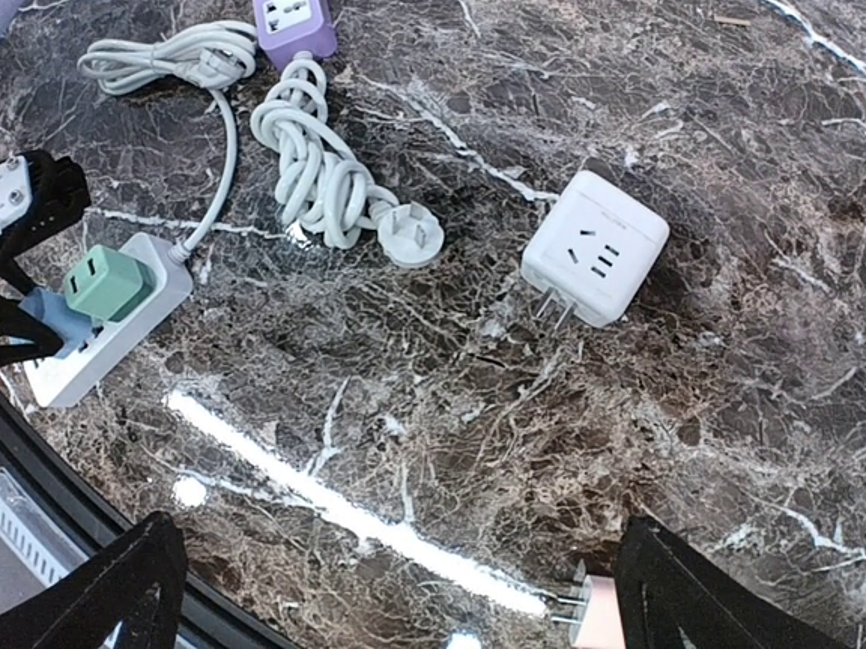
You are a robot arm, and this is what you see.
Query: Gust hitting the white power strip at (59, 382) on its centre-facing side: would it move right or left in the photo?
Result: left
Query: Gripper shoves the plug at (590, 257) sideways, camera view: which way does it go, right or left?
Result: right
Query: Which direction, right or left in the image, do you nudge the plug to move it nearer the purple power strip at (292, 17)?
Result: left
Query: If the gripper sweeps from the far left of the camera view to the far right, does it pass the purple power strip at (292, 17) after or before passing its current position?
Result: before
